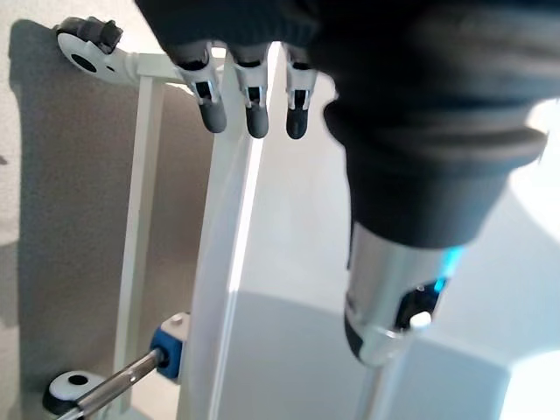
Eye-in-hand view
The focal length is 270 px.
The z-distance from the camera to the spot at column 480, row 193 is 0.056 meters.
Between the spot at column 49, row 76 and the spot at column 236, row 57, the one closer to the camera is the spot at column 236, row 57.
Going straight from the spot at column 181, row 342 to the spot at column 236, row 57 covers 0.298 meters.
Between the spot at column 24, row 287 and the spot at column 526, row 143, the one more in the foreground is the spot at column 526, row 143.
